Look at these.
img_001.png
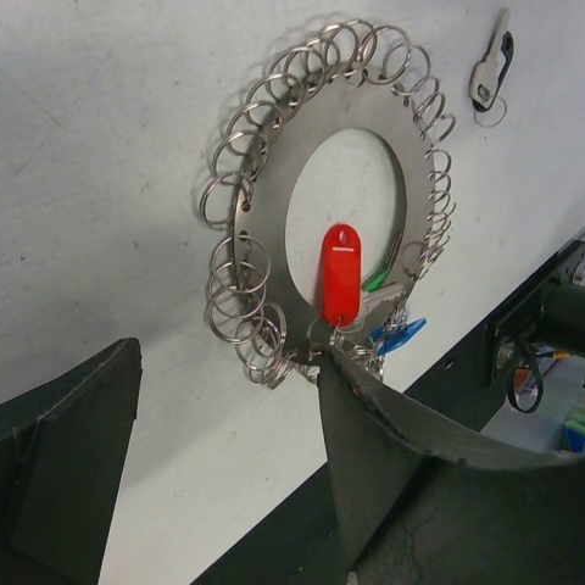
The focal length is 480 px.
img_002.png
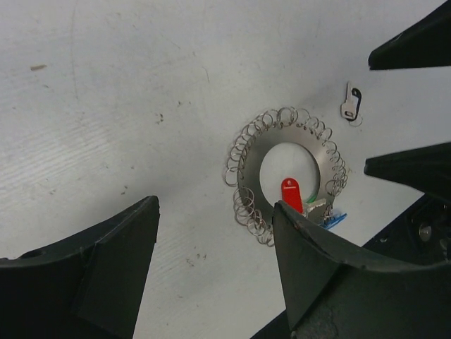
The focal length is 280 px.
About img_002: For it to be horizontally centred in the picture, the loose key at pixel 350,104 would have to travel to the left.
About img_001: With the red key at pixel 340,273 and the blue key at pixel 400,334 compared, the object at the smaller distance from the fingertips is the red key.
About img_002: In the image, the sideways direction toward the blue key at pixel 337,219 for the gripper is right.
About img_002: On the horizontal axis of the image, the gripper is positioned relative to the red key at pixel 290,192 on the left.
